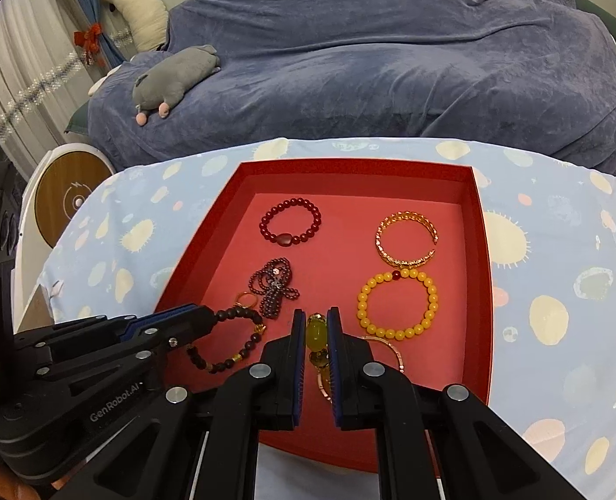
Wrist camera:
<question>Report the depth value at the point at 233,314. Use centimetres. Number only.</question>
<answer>21.5</answer>
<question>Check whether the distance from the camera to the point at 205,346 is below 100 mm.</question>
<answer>no</answer>
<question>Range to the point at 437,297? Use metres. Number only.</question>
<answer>0.195</answer>
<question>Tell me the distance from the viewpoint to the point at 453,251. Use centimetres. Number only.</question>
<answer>21.6</answer>
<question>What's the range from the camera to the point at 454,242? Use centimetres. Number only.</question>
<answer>22.0</answer>
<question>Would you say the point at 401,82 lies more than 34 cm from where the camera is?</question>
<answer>yes</answer>
